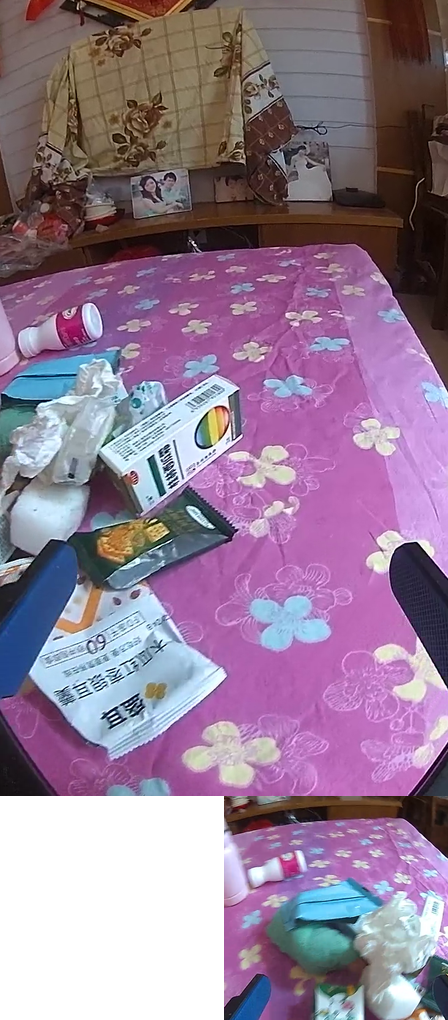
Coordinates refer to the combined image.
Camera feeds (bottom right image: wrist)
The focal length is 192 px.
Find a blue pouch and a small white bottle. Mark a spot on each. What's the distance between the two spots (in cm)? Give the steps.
Blue pouch: at (329, 906), depth ≈ 23.4 cm
Small white bottle: at (279, 869), depth ≈ 32.9 cm
Offset across the image ≈ 13.3 cm
Depth offset = 32.9 - 23.4 = 9.5 cm
Straight-line distance = √(offset across the image² + depth offset²) = √(13.3² + 9.5²) = 16.3 cm
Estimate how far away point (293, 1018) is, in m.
0.185
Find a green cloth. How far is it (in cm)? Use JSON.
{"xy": [313, 944], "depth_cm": 20.1}
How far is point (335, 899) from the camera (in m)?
0.246
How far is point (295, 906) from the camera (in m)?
0.230
